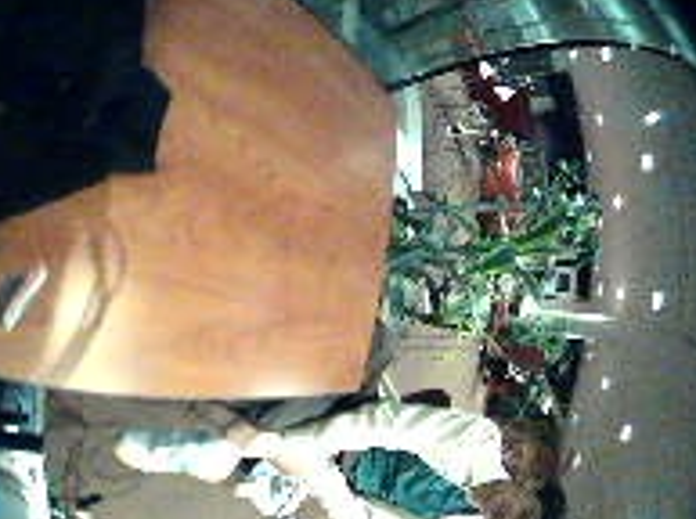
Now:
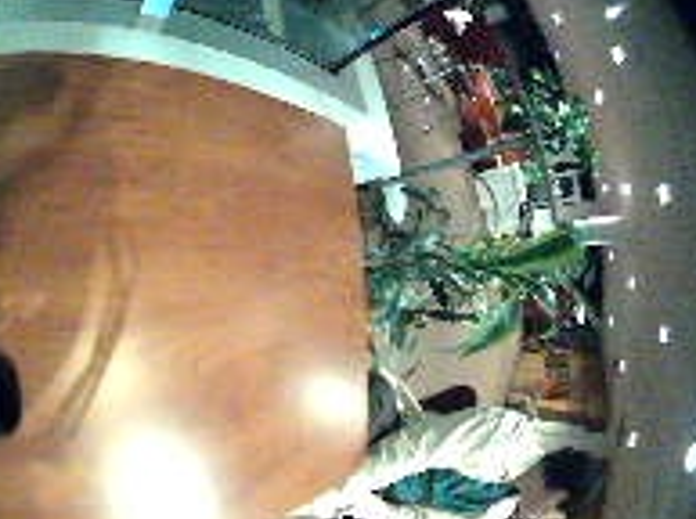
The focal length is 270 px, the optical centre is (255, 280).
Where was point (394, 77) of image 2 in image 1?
[433, 124]
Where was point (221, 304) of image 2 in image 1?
[300, 150]
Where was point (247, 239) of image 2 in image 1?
[325, 123]
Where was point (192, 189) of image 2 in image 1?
[300, 75]
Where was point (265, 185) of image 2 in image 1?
[342, 102]
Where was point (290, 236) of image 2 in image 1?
[351, 142]
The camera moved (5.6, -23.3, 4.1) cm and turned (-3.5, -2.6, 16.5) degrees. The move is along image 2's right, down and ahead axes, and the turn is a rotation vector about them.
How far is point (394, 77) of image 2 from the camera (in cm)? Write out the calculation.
Match in image 1: (433, 124)
Lens distortion: too large to triangulate
Estimated depth: about 224.1 cm
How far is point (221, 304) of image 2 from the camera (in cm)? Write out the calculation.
Match in image 1: (300, 150)
Lens distortion: too large to triangulate
Estimated depth: about 28.6 cm
